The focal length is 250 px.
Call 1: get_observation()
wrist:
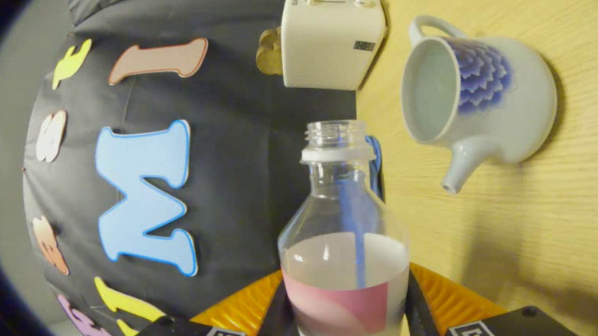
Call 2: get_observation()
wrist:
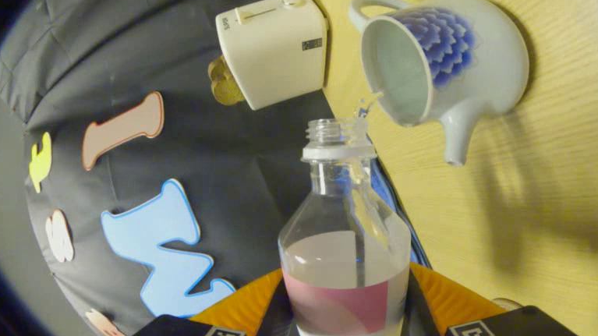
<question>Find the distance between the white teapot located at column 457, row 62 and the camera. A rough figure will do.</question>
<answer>8 centimetres, roughly.</answer>
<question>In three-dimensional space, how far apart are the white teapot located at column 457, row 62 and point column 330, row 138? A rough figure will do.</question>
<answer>About 7 centimetres apart.</answer>
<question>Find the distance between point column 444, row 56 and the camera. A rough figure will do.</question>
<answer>Somewhere near 8 centimetres.</answer>
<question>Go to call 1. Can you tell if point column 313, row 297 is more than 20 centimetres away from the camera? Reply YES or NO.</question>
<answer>NO</answer>
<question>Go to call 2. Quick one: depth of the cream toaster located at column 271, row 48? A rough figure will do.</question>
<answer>Approximately 32 centimetres.</answer>
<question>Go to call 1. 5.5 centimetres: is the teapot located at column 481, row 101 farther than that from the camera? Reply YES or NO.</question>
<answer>YES</answer>
